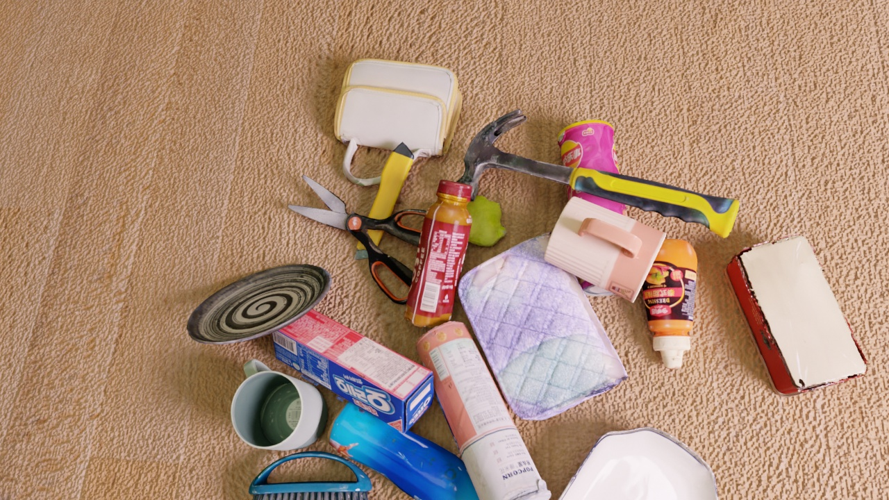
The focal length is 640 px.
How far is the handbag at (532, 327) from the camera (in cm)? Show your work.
Edge pixels: (500, 253), (576, 405)
Real span ≈ 19.9 cm
Span in pixels = sqrt((576 - 500)^2 + (405 - 253)^2) = 170 px
Depth = focal length * real span / span in pixels = 640 * 19.9 / 170 = 74.9 cm
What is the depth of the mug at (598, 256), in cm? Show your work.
Edge pixels: (555, 223), (651, 267)
Real span ≈ 11.1 cm
Span in pixels = sqrt((651 - 555)^2 + (267 - 223)^2) = 106 px
Depth = focal length * real span / span in pixels = 640 * 11.1 / 106 = 67.0 cm
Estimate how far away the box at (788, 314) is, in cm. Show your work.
Edge pixels: (765, 243), (825, 385)
Real span ≈ 17.3 cm
Span in pixels = sqrt((825 - 765)^2 + (385 - 243)^2) = 154 px
Depth = focal length * real span / span in pixels = 640 * 17.3 / 154 = 71.9 cm
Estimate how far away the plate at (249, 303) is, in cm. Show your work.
Edge pixels: (187, 331), (330, 275)
Real span ≈ 18.7 cm
Span in pixels = sqrt((330 - 187)^2 + (331 - 275)^2) = 154 px
Depth = focal length * real span / span in pixels = 640 * 18.7 / 154 = 77.7 cm
